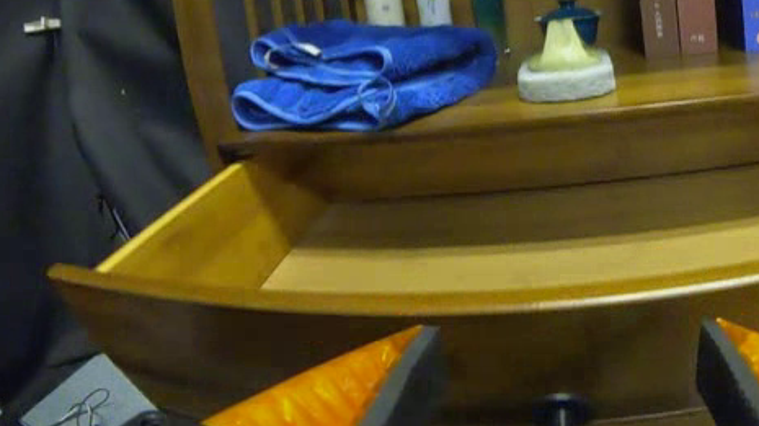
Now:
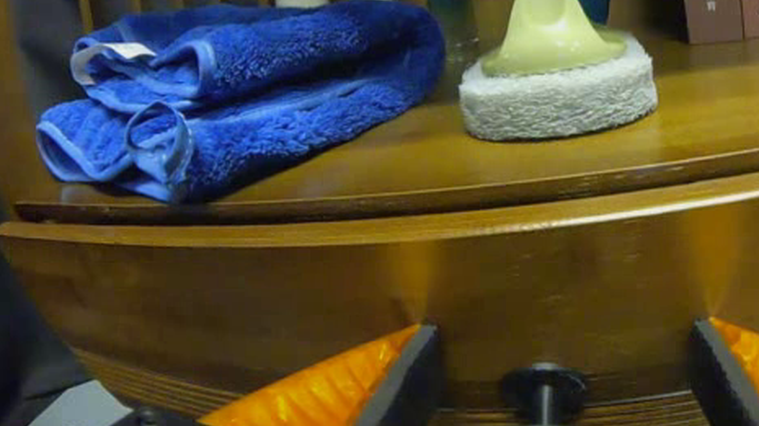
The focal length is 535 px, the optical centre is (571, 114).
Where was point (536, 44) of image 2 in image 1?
[556, 57]
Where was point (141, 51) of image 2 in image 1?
[314, 49]
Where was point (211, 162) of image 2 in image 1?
[400, 109]
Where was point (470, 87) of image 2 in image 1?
[523, 77]
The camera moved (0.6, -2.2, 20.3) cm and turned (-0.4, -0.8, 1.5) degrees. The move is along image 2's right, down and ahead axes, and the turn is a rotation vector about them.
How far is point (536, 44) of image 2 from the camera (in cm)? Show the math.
Same point in image 1: (556, 57)
Lens distortion: too large to triangulate
Depth ≈ 18.4 cm
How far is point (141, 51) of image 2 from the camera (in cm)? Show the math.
Same point in image 1: (314, 49)
Lens distortion: too large to triangulate
Depth ≈ 19.7 cm
